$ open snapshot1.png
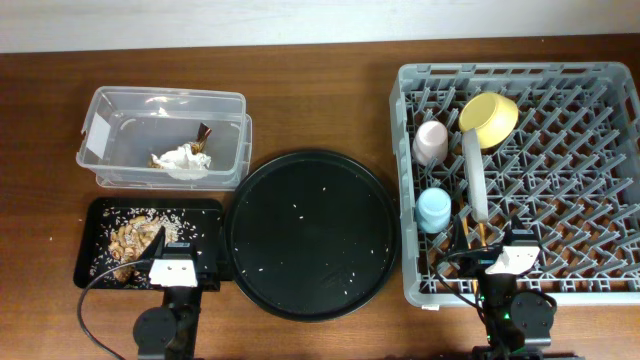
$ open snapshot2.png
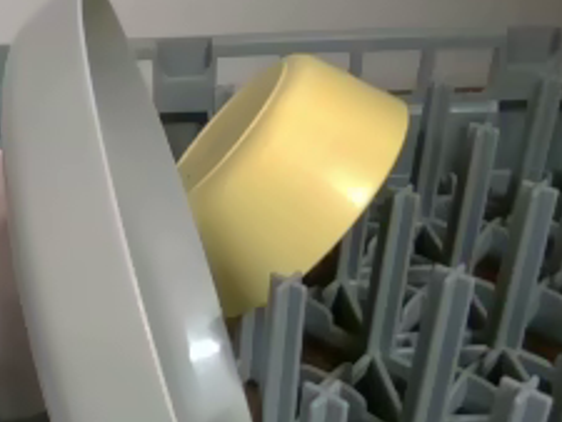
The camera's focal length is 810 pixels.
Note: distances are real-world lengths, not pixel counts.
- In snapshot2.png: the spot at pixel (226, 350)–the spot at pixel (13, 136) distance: 15.0 centimeters
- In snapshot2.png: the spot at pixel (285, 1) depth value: 59.6 centimeters
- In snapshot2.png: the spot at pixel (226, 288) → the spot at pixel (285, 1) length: 32.7 centimeters
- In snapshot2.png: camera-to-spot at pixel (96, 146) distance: 13.1 centimeters
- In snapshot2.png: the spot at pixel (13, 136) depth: 13.7 centimeters
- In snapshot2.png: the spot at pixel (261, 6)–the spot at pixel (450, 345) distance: 36.3 centimeters
